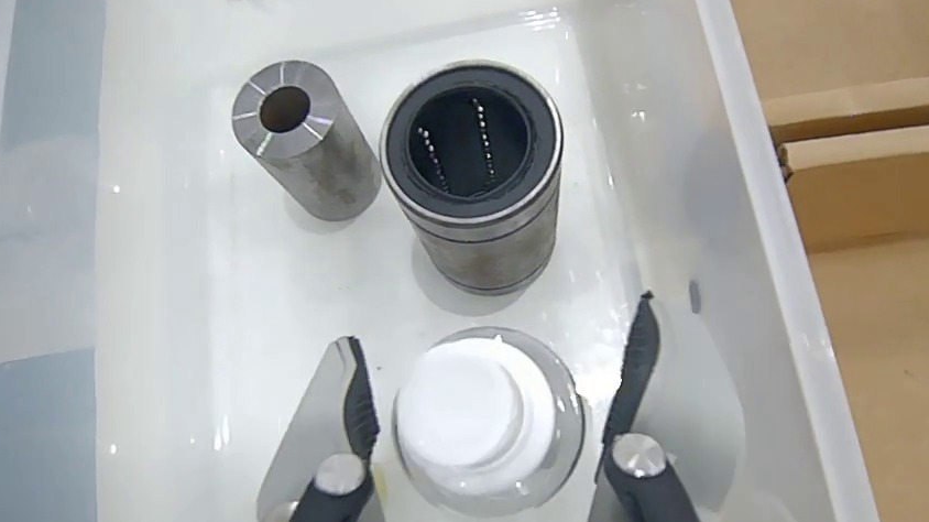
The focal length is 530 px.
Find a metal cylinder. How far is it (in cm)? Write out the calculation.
Position in the image: (292, 120)
Edge pixels: (274, 177), (346, 105)
Apparent size = √((346 − 274)² + (177 − 105)²) = 102 px
True size ≈ 3.5 cm
Distance = focal length × true size / apparent size = 530 × 3.5 / 102 = 18.2 cm
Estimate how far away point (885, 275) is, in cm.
19.5
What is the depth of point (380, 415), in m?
0.205
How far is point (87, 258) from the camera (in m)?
0.159
